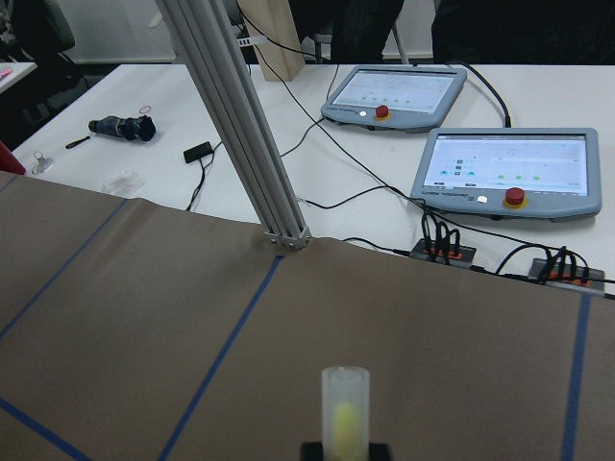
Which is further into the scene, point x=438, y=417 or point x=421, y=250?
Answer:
point x=421, y=250
